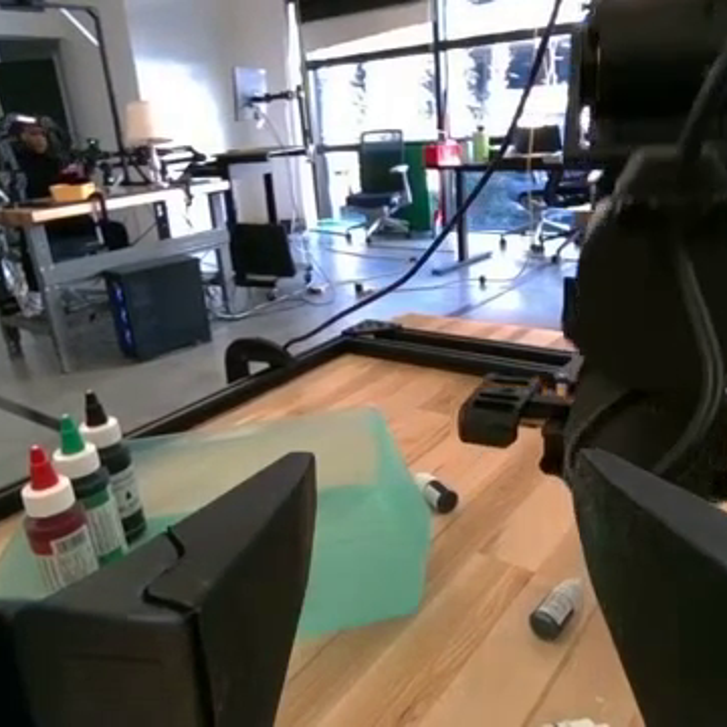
(1) Forward gap along the gripper's axis between gripper tips and the red-capped food coloring bottle @ column 55, row 526?
A: 149 mm B: 235 mm
Solution: B
(2) Given the gripper's current pointing direction, how far ahead of the fingertips is the red cap?
A: 109 mm B: 244 mm C: 365 mm D: 164 mm
Solution: B
(3) In this wrist-cam shot, is the red-capped food coloring bottle @ column 55, row 526 right of the fingers?
A: Yes B: No
Solution: B
(4) how much left or right till im lined up with the red cap
A: 216 mm to the left B: 216 mm to the right
Solution: A
